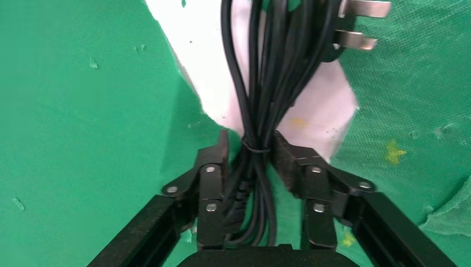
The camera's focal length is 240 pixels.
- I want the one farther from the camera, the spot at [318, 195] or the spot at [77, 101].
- The spot at [77, 101].
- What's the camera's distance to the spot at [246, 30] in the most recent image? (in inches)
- 5.6 inches.
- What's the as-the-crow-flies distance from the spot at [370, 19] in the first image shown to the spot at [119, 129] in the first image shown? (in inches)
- 7.2 inches.
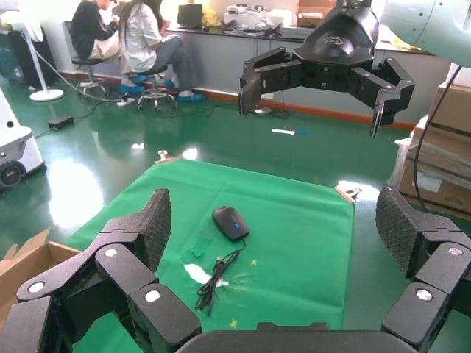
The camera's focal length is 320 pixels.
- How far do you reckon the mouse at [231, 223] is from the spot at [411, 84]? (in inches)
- 20.0 inches.
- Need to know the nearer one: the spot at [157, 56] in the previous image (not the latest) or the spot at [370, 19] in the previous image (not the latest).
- The spot at [370, 19] in the previous image (not the latest).
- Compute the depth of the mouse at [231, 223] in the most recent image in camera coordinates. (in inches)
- 28.5 inches.
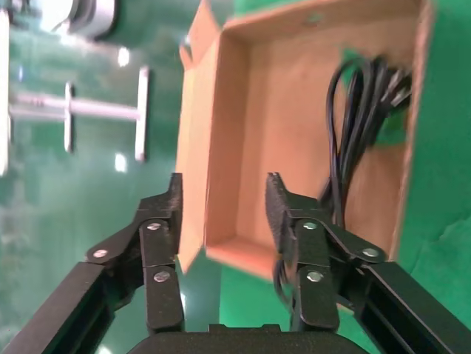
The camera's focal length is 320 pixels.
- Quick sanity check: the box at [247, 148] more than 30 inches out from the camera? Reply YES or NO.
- NO.
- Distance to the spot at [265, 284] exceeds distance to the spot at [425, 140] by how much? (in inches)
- 3.7 inches.
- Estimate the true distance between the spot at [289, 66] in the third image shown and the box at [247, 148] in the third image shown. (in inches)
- 3.6 inches.
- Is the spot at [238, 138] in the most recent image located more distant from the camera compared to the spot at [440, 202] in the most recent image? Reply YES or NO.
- YES.
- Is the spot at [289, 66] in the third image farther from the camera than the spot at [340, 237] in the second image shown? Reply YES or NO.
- NO.
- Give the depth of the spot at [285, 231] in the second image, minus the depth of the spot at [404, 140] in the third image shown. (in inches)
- 18.3 inches.
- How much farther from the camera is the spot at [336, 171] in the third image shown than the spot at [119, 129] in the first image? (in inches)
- 2.8 inches.
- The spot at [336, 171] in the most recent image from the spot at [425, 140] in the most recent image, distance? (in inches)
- 2.8 inches.
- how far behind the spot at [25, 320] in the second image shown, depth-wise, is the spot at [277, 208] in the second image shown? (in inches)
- 28.2 inches.
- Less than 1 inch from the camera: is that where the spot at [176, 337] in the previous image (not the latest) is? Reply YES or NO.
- NO.
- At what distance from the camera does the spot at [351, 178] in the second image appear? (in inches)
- 95.4 inches.
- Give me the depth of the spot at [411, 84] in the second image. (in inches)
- 11.1 inches.
